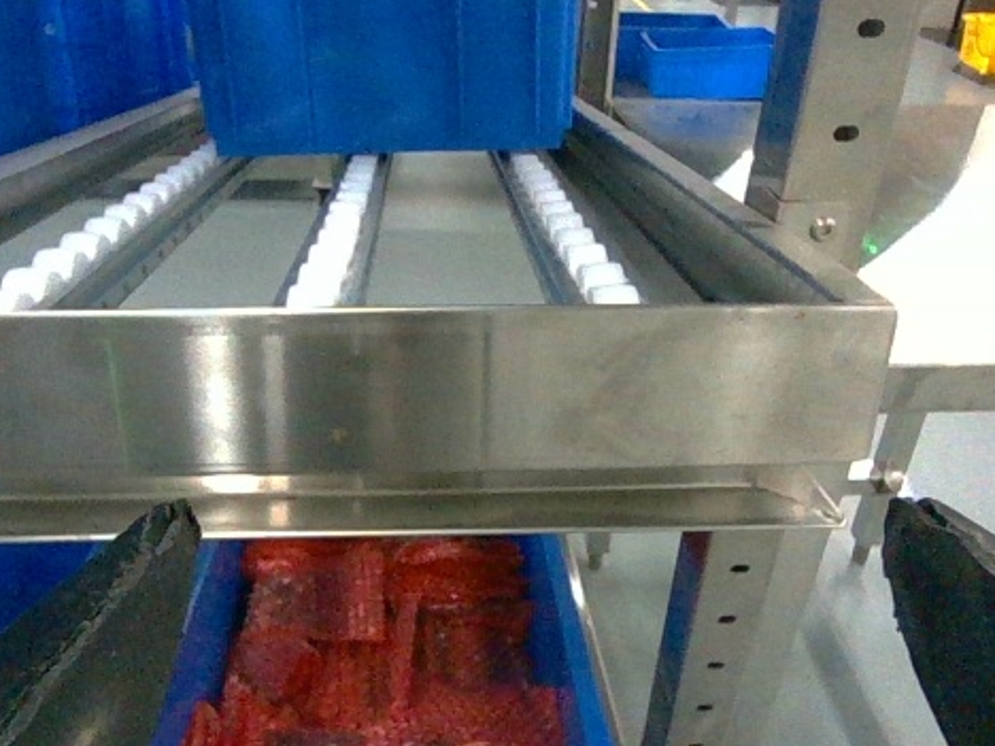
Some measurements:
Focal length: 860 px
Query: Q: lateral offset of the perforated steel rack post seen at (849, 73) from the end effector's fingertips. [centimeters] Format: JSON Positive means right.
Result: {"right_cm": 16.5}
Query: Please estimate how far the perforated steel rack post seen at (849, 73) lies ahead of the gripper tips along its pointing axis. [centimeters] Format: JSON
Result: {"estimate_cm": 33.0}
